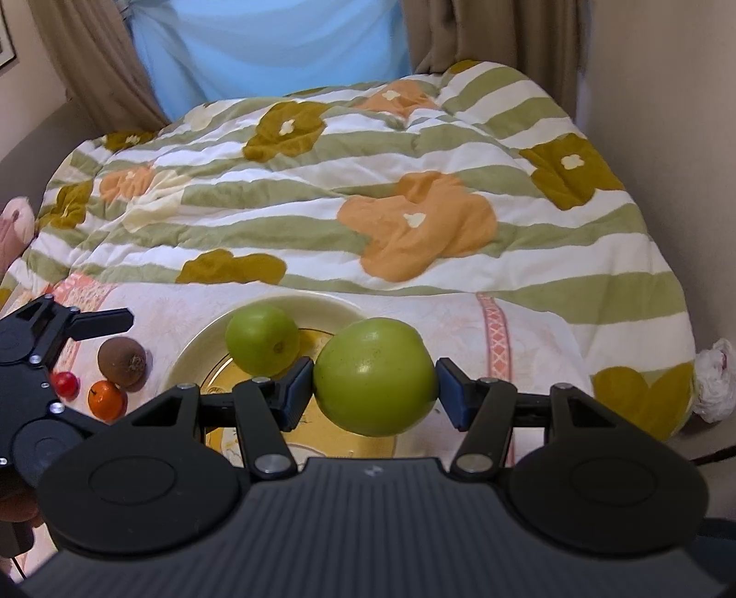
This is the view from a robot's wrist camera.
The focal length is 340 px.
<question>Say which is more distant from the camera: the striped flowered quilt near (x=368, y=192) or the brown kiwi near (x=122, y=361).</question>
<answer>the striped flowered quilt</answer>
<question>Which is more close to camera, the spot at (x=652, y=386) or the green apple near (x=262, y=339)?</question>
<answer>the green apple near (x=262, y=339)</answer>
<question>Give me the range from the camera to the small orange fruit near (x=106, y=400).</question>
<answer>23.3cm</answer>
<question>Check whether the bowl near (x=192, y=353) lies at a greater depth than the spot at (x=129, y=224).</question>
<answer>no</answer>
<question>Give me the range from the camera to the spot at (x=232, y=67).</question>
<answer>115.2cm</answer>
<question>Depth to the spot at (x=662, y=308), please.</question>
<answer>37.2cm</answer>
